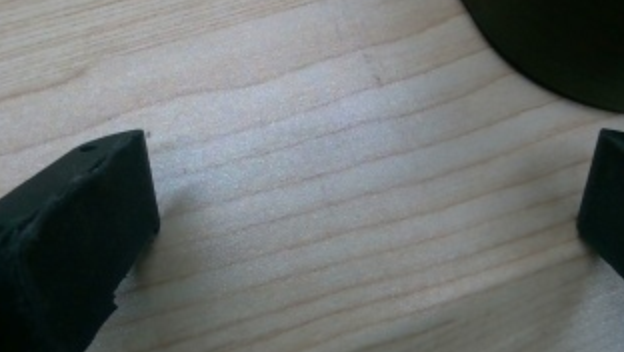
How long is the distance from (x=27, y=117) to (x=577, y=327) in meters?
0.135

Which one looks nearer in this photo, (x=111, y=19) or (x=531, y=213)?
(x=531, y=213)

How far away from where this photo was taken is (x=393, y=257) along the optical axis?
95 millimetres

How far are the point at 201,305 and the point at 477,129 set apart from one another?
0.075m

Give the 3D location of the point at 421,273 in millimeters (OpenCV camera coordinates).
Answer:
(24, 21, 93)

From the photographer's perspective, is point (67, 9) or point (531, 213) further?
point (67, 9)

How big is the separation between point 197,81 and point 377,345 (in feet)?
0.248

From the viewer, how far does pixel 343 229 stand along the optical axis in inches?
3.83

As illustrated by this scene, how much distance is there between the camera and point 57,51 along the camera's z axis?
11.5cm

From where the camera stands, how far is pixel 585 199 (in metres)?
0.084

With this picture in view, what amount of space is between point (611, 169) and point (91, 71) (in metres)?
0.119

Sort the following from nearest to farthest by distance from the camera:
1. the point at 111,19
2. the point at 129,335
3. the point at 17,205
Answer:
1. the point at 17,205
2. the point at 129,335
3. the point at 111,19

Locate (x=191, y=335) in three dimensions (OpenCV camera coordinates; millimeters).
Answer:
(-25, 32, 91)

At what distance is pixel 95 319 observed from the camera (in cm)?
6.7

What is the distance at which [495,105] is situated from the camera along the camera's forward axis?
0.348 feet

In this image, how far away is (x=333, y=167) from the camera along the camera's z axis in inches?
4.02

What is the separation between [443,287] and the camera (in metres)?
0.092

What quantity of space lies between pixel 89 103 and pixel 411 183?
0.266 ft

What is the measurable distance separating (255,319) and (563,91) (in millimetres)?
90

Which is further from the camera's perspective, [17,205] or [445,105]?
[445,105]

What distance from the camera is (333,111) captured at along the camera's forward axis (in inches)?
4.22

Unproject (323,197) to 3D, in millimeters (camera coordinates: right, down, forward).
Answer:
(3, 5, 100)

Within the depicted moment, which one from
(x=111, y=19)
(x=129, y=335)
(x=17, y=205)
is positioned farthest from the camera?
(x=111, y=19)
